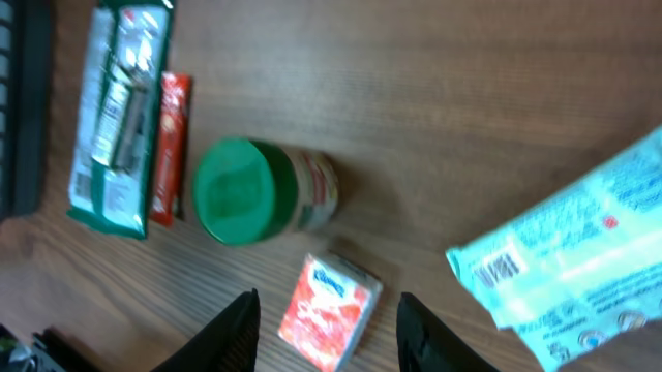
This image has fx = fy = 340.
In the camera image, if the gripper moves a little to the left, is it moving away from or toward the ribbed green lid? toward
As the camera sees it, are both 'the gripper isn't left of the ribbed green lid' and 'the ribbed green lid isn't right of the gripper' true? yes
